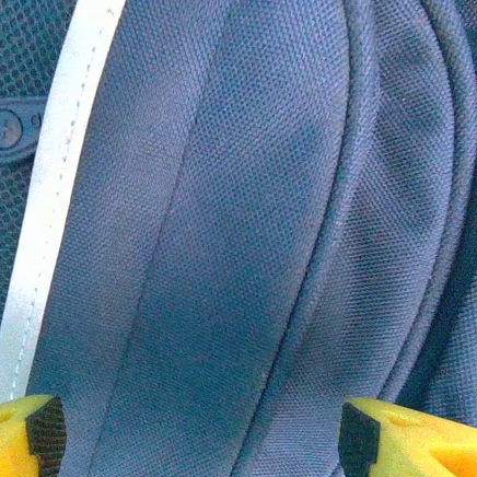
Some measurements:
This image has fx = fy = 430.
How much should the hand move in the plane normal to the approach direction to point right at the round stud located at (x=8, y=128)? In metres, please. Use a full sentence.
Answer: To center the round stud located at (x=8, y=128) on the tool axis, the gripper moves 0.042m left and 0.057m up.
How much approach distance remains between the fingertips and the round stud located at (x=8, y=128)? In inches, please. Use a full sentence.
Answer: The fingertips would draw even with the round stud located at (x=8, y=128) after a forward move of 1.1in.
